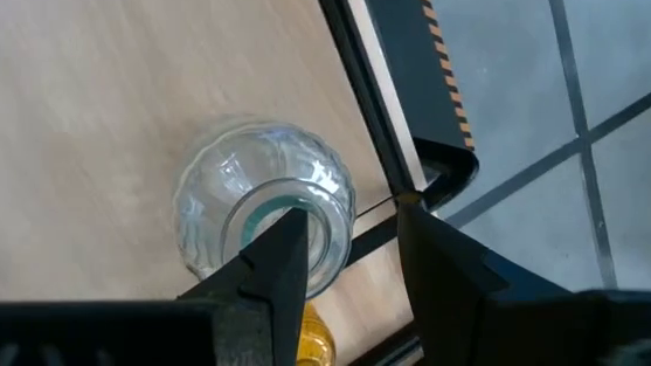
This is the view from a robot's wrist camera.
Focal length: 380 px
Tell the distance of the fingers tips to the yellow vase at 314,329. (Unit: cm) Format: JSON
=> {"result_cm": 21.6}
